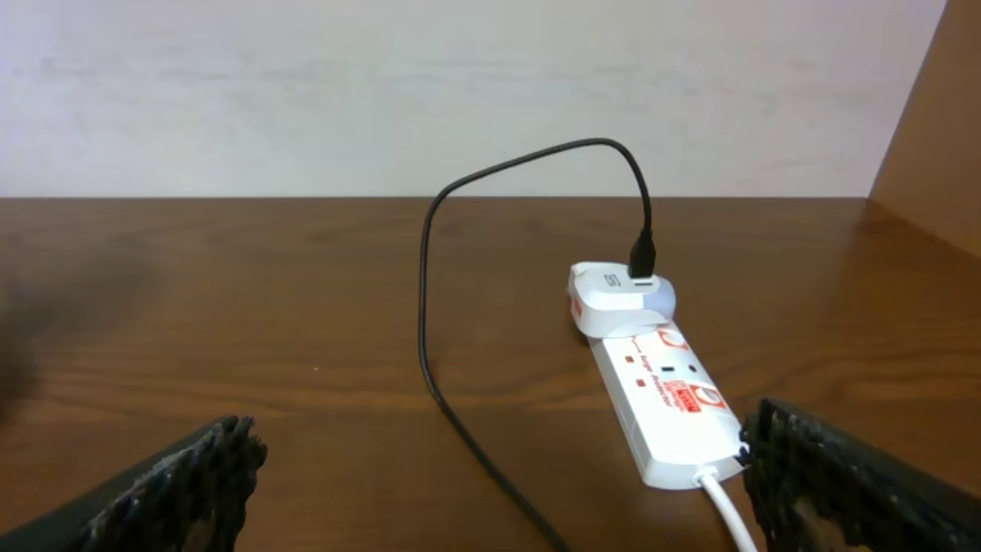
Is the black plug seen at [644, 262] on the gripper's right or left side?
Right
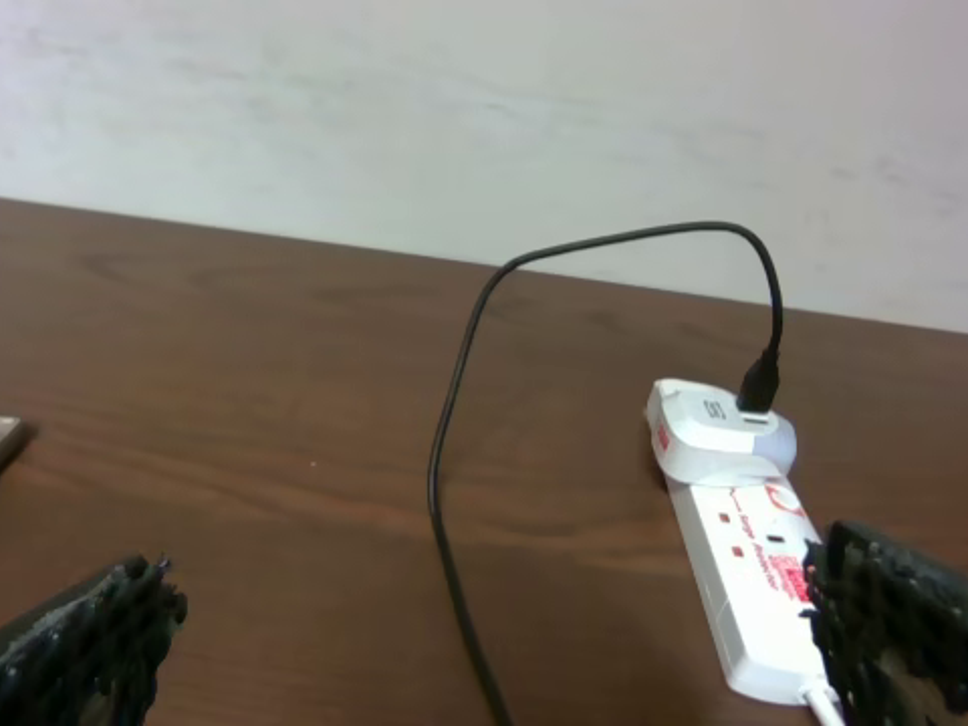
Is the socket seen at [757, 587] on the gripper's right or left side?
Right
